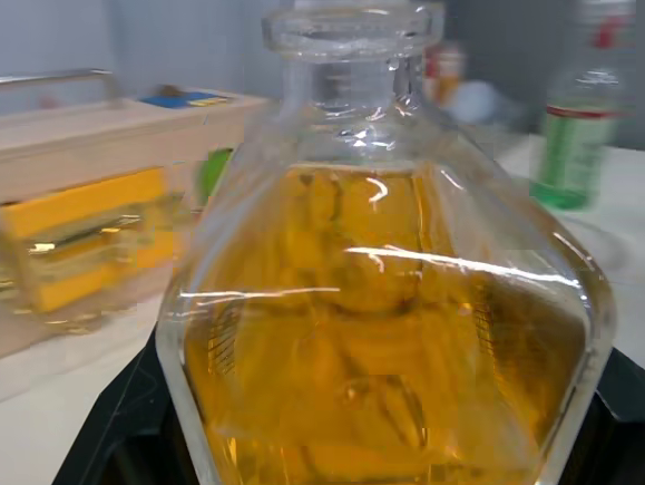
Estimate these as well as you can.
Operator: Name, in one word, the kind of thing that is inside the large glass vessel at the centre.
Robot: Liquid
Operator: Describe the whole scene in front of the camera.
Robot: A clear glass vessel partly filled with amber liquid fills the middle of the view, with dark gripper parts at the lower edges. Behind it, a pale box-like object with a yellow-orange panel stands on the left and a blurry bottle stands on the right. They are on a white surface in front of a grey-blue background.
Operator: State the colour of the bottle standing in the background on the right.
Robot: The bottle on the right is green.
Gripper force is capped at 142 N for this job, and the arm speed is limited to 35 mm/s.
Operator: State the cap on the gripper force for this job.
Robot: 142 N
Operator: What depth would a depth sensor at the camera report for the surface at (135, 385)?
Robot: It's about 6.6 centimetres away.
